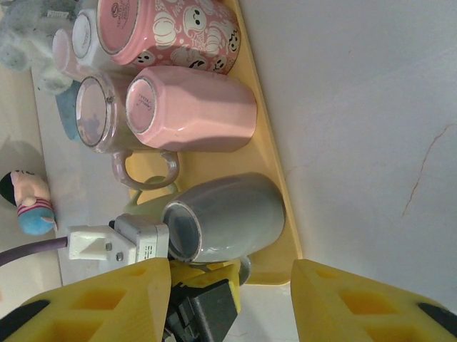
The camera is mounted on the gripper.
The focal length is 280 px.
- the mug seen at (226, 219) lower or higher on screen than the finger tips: higher
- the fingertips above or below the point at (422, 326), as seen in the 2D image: above
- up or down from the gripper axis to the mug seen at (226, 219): down
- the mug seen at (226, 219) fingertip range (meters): 0.13
